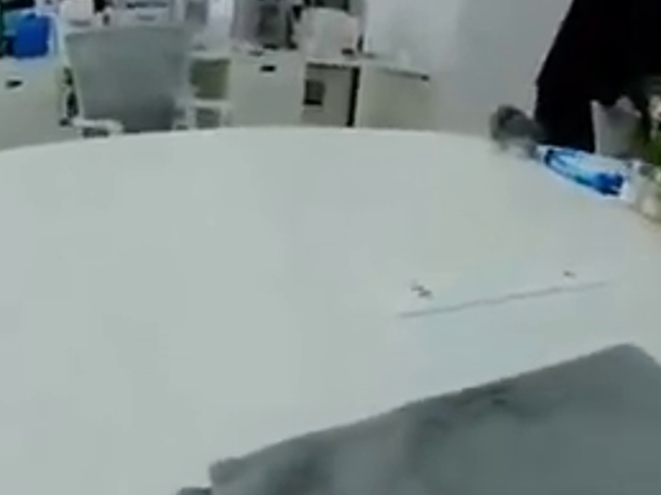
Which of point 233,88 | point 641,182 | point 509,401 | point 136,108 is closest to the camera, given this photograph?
point 509,401

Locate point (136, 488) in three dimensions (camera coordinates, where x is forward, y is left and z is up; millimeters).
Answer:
(221, 90, -109)

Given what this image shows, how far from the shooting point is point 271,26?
335.2 centimetres

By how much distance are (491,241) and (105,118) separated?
186.9 centimetres

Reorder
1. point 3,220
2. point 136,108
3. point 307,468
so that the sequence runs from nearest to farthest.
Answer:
point 307,468, point 3,220, point 136,108

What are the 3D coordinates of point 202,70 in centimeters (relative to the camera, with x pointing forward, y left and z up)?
(258.4, 60.8, 91.5)

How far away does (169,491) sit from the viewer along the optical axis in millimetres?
224

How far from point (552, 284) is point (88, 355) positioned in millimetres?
421

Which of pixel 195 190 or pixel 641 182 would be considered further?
pixel 641 182

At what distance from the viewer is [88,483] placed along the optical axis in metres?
0.219

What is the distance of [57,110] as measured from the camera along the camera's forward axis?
2138mm

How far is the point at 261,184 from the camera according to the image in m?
0.643

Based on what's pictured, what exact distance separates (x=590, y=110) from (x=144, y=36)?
178.0 cm

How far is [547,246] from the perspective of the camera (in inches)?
23.84

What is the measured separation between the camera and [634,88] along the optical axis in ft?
4.961

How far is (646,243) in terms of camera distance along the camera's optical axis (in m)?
0.724

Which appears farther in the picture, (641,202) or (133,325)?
(641,202)

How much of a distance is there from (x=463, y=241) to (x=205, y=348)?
329 millimetres

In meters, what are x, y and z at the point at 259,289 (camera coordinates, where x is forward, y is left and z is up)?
(0.411, 0.055, -0.032)

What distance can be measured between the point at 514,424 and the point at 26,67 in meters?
2.619

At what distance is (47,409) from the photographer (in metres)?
0.260

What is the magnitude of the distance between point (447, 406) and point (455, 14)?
127.84 inches
